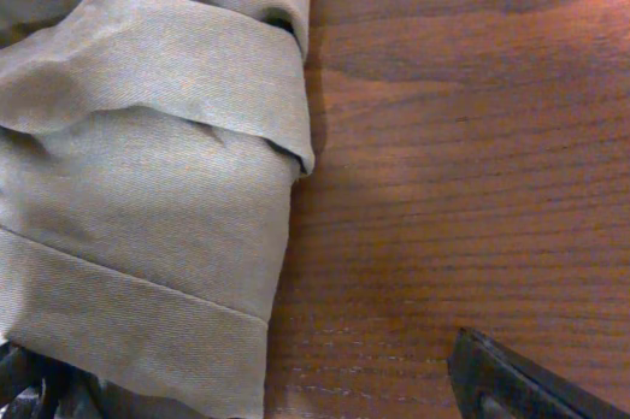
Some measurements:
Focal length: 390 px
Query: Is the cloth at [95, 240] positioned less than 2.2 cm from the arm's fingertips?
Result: no
